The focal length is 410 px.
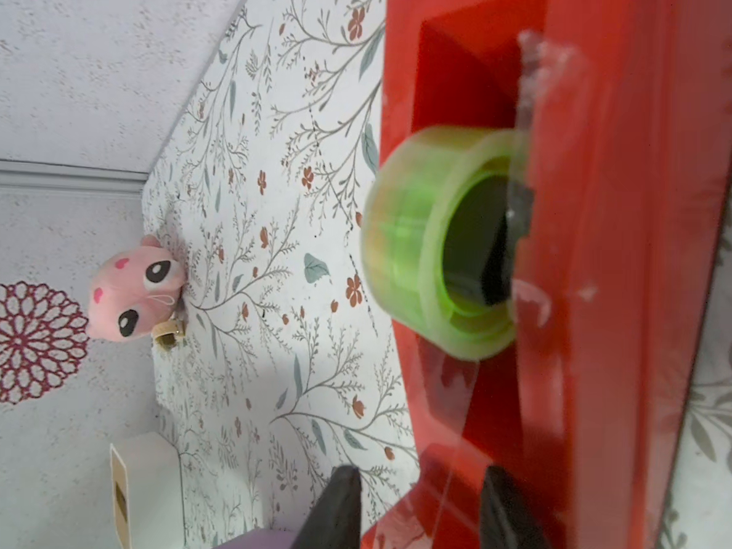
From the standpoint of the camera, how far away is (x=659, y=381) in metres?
0.08

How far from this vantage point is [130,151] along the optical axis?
0.71 m

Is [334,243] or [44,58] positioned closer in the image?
[334,243]

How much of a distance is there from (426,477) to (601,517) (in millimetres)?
50

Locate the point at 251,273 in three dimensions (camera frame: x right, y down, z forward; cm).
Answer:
(-9.1, -0.2, 35.8)

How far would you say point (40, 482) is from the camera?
70.7 centimetres

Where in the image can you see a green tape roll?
(442, 241)

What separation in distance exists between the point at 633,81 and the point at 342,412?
22.7 centimetres

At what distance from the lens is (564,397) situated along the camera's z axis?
6.8cm

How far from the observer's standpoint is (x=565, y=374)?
0.07 metres

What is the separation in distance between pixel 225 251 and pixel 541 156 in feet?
1.26

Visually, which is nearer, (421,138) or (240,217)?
(421,138)

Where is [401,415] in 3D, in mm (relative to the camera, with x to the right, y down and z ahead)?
(19, 64, 205)

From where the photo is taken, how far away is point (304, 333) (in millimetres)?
285

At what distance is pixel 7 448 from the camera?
2.271ft

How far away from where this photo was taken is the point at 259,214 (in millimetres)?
336

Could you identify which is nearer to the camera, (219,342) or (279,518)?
(279,518)

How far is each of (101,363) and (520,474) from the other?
0.83 meters
